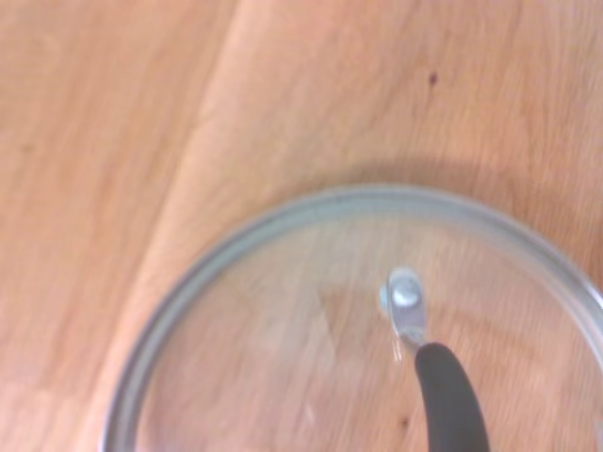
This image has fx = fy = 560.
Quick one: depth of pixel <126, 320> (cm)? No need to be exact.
17 cm from the camera.

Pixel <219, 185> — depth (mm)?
That's 178 mm.

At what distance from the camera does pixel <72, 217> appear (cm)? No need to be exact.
17 cm, roughly.

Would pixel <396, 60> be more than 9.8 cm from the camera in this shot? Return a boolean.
true

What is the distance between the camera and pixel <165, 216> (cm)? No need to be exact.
17 cm from the camera.

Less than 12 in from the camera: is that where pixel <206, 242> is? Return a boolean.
true

